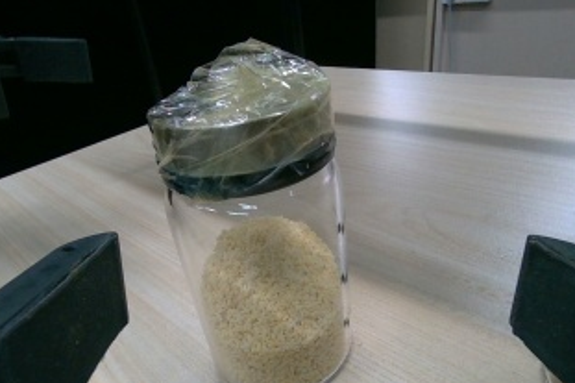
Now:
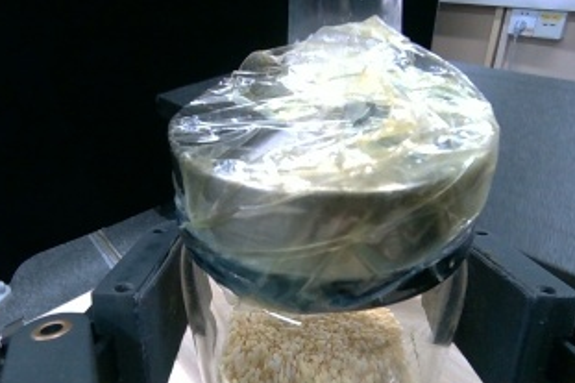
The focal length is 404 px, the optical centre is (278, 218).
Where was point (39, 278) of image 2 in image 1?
out of view
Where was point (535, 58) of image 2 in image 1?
[470, 23]
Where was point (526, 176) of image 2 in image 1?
out of view
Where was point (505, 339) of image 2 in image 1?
on the gripper
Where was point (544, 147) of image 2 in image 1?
out of view
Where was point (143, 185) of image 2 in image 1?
hidden
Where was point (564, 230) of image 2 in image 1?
out of view
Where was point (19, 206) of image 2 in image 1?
out of view
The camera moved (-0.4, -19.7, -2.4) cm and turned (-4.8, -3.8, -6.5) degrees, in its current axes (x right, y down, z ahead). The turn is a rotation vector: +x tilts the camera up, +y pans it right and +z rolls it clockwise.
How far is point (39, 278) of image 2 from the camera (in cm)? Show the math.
Match in image 1: out of view, so can't triangulate
Estimated depth ≈ 140.0 cm
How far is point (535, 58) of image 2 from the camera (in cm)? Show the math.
Match in image 1: (470, 23)
Lens distortion: small
Corrected for the turn = (470, 23) rotated by (4.8, 3.8, 6.5) degrees = (538, -2)
Shift in y = -2 - 58 = -60 px
Pixels from centre = -2 - 218 = -220 px
Depth = (focal length × move down - pixels from centre × move ahead) / shift = (404 × (-19.7) - (-220) × (-2.4)) / (-60) = (-7958.8 - 528) / (-60) = -8486.8 / (-60) = 141.4 cm
